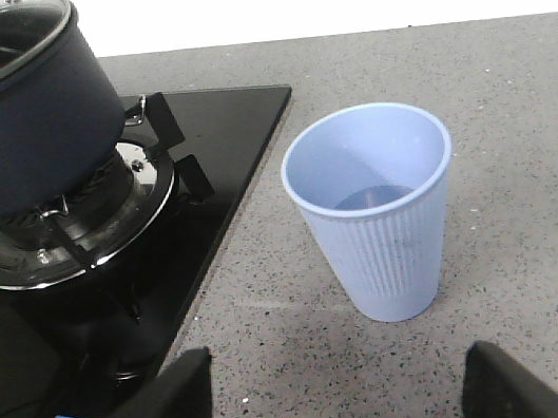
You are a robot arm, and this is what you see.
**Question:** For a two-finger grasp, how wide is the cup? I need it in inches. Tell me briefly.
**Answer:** I'd estimate 2.9 inches.

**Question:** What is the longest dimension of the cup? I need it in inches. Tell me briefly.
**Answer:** That's around 4.3 inches.

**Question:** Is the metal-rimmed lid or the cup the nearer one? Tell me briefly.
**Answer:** The cup, I think.

